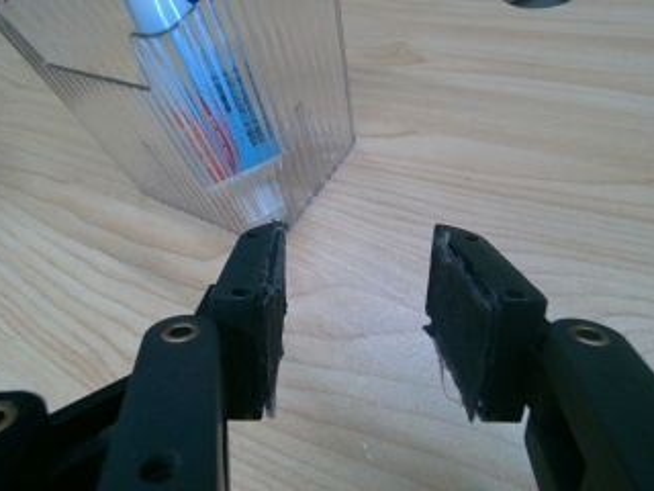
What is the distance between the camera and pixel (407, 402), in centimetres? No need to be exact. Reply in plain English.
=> That's 15cm.
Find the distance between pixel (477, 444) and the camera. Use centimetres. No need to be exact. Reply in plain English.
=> 14cm or so.
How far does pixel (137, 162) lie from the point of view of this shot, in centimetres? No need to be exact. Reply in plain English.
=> Roughly 21cm from the viewpoint.
